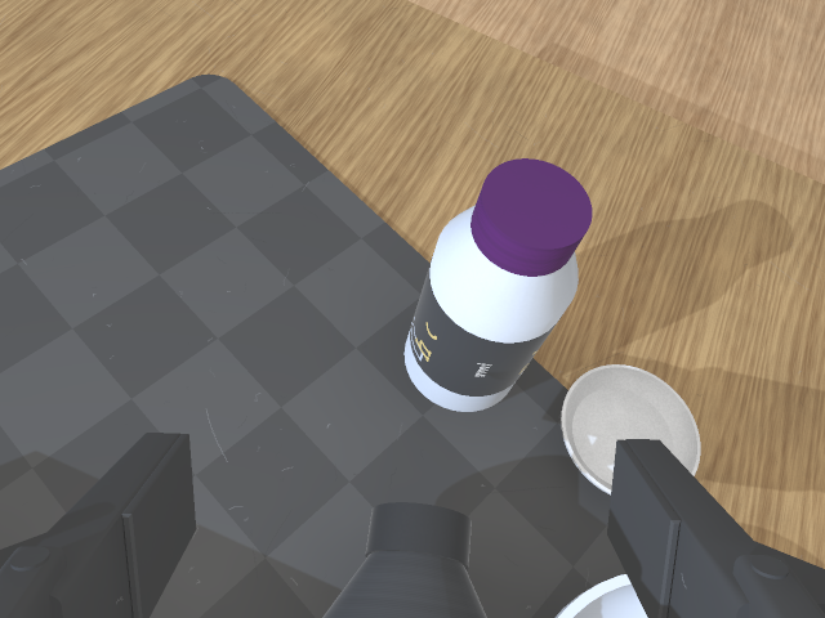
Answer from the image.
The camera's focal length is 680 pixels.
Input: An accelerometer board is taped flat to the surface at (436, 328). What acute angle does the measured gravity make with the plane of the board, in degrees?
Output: 0
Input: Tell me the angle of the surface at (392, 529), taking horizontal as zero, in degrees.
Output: 39
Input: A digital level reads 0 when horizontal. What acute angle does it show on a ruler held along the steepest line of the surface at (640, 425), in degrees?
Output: 0
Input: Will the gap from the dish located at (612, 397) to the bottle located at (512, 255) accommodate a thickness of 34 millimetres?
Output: No.
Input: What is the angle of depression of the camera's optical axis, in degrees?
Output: 59
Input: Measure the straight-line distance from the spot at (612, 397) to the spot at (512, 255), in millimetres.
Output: 108
